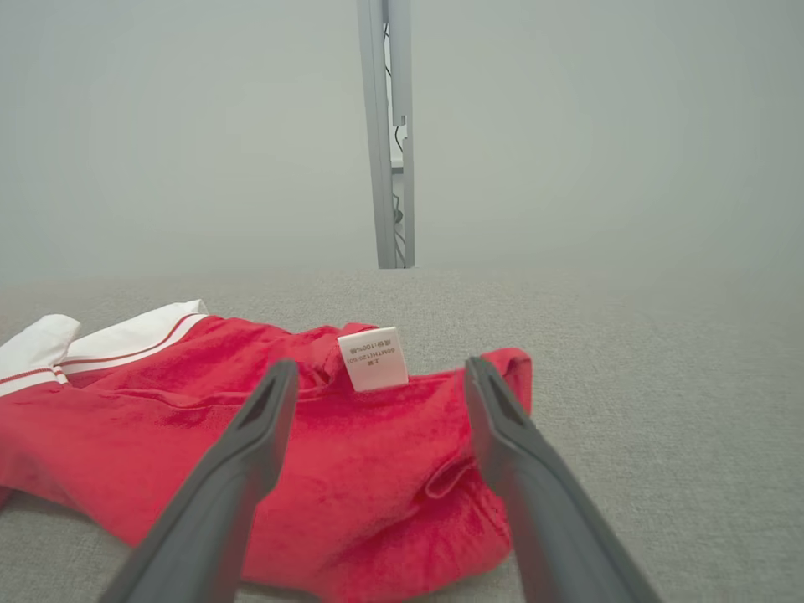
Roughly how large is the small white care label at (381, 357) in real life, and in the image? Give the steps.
Physical span ≈ 2.5 cm
Edges: (345, 366), (402, 353)
Span in pixels = √((402 − 345)² + (366 − 353)²) = 58 px
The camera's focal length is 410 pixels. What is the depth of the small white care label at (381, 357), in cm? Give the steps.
Distance = focal length × physical span ÷ span in pixels = 410 × 2.5 ÷ 58 = 17.7 cm
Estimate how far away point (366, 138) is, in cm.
67.8
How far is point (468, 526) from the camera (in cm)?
15.9
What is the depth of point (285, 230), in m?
0.78
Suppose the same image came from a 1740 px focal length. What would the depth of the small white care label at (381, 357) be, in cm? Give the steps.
Distance = focal length × physical span ÷ span in pixels = 1740 × 2.5 ÷ 58 = 75.0 cm
